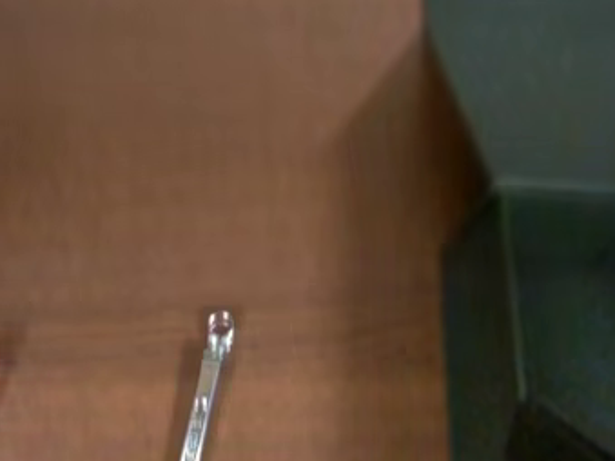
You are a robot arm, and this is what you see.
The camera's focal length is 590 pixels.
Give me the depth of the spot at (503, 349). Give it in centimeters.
Roughly 25.9 centimeters.

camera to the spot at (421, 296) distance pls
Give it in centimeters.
Roughly 34.0 centimeters.

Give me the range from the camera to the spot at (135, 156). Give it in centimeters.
Roughly 35.5 centimeters.

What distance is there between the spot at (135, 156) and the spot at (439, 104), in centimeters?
Roughly 19.6 centimeters.

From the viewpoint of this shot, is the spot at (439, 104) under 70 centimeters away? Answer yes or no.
Yes.

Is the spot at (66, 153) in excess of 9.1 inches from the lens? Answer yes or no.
Yes.

